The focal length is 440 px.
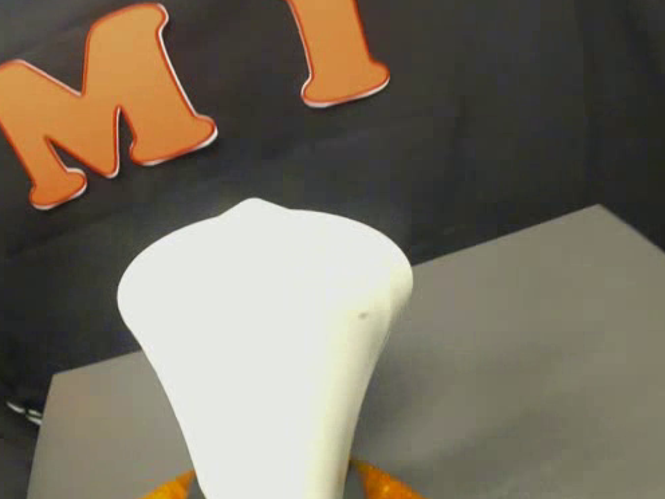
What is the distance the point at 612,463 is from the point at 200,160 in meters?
0.804

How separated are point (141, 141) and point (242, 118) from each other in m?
0.191

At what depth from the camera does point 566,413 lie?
26.9 cm

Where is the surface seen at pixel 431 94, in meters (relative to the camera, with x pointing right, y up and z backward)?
(0.205, 0.359, -0.825)

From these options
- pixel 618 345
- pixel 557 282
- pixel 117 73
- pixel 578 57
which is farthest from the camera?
pixel 578 57

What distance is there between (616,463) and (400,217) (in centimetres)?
79.8

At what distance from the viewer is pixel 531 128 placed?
90.6 centimetres

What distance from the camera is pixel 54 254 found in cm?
80.8

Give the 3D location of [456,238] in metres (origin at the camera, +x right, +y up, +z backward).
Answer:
(0.303, 0.036, -1.045)

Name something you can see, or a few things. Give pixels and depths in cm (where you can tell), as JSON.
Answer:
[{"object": "grey tabletop", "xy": [583, 373], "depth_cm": 29.6}, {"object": "white garment steamer", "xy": [270, 358]}]

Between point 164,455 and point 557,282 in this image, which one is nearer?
point 164,455

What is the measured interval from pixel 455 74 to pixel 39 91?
78.6 centimetres

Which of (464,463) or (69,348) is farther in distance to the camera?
(69,348)

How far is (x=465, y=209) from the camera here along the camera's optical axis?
1.002 metres

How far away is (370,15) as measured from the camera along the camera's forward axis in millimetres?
704

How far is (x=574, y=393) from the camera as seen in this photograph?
28.3cm

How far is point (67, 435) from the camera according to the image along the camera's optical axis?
310mm

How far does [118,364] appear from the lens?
393 mm
